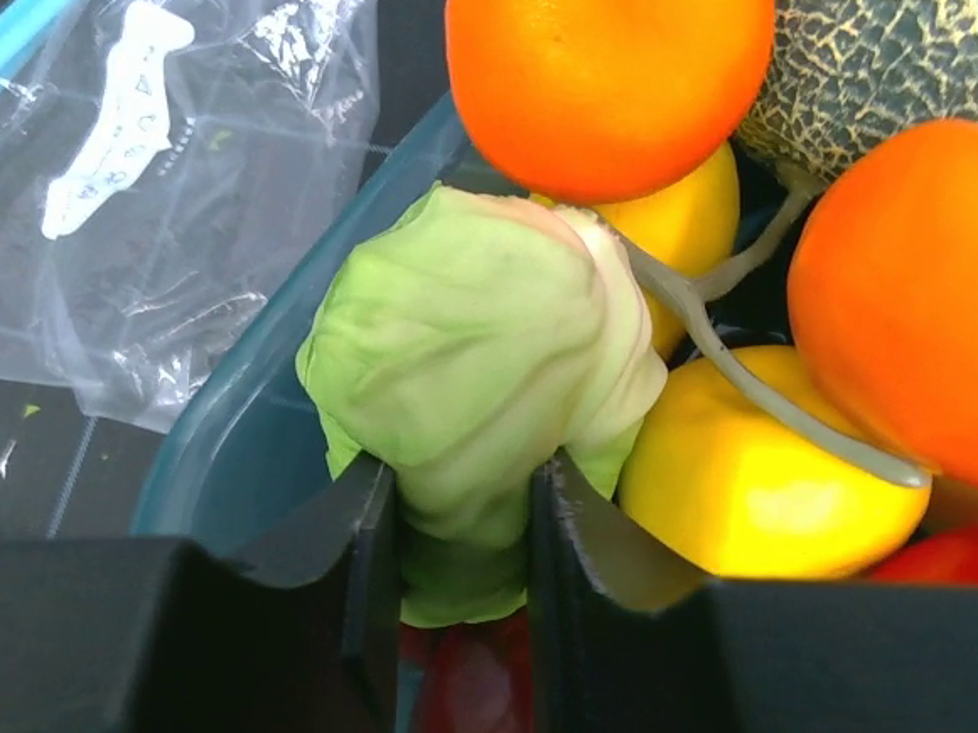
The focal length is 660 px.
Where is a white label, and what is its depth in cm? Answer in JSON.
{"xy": [130, 135], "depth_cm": 26.0}
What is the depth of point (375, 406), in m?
0.11
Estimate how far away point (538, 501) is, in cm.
11.3
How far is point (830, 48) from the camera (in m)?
0.13
